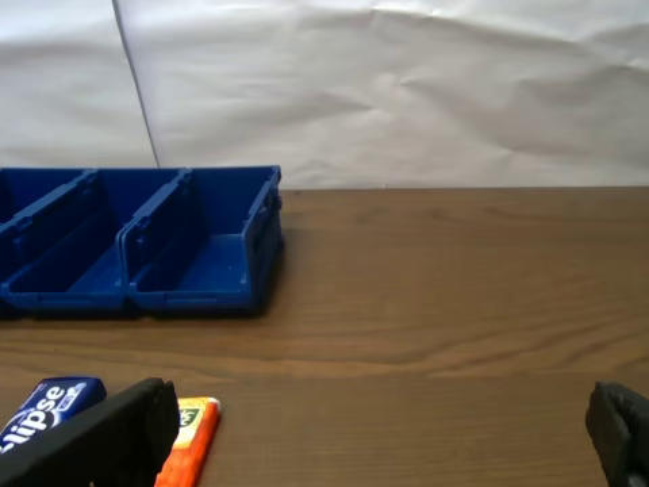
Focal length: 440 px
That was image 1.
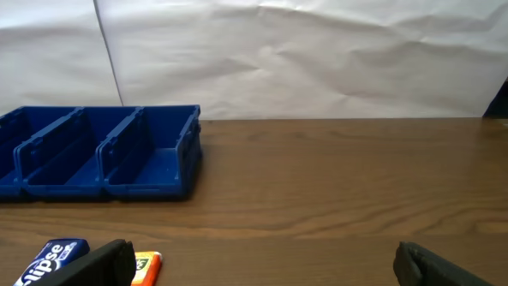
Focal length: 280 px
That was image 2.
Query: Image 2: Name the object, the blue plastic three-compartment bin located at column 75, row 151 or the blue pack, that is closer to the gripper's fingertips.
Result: the blue pack
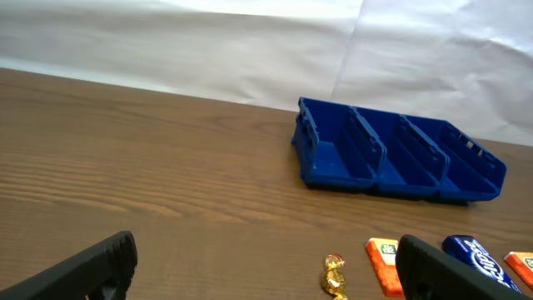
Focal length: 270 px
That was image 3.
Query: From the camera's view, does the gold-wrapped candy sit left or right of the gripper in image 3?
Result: right
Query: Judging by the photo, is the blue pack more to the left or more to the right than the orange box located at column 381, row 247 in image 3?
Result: right
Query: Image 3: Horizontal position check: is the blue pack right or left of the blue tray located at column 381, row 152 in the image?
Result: right
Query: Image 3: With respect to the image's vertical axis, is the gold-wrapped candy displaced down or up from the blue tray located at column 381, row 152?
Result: down
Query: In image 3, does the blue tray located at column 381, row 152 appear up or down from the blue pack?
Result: up
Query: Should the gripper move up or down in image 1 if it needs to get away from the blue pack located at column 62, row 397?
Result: up
